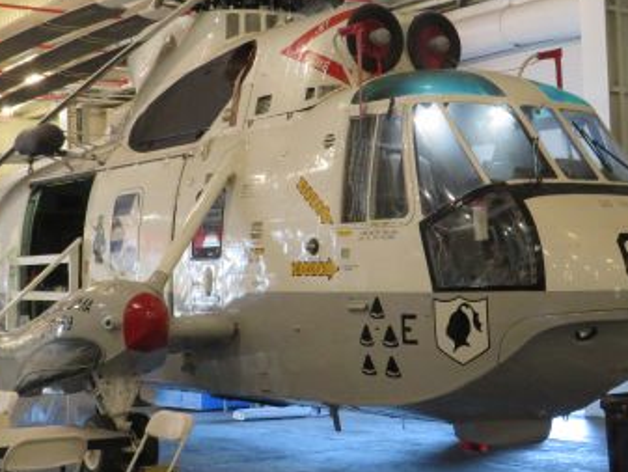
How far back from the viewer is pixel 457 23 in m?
15.0

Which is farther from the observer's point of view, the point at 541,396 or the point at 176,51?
the point at 176,51

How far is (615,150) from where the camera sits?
753 cm

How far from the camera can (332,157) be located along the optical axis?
7.30m

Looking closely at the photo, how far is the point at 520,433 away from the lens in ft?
23.7

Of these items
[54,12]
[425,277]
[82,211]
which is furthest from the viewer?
[54,12]

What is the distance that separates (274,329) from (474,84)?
1.96 m

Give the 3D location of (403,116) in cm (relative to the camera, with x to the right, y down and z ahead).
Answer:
(53, -70, 703)

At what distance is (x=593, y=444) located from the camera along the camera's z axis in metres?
10.6

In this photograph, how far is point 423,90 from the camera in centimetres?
711

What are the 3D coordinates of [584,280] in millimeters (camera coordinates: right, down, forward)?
(1449, 238, 6482)

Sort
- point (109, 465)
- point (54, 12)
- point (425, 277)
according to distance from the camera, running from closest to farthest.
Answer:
point (425, 277) < point (109, 465) < point (54, 12)

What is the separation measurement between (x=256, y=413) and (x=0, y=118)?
11245 mm

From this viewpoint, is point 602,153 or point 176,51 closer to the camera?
point 602,153

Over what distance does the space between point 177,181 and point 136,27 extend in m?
2.57

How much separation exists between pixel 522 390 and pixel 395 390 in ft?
2.34

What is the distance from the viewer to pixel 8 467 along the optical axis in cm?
523

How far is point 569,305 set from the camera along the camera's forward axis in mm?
6461

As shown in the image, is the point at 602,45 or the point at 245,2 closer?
the point at 245,2

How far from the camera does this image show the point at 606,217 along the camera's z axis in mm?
6766

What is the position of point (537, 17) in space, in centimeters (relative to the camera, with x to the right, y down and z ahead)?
(261, -254, 1392)

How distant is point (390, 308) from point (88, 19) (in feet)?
14.7

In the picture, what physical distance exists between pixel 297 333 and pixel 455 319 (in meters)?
1.20
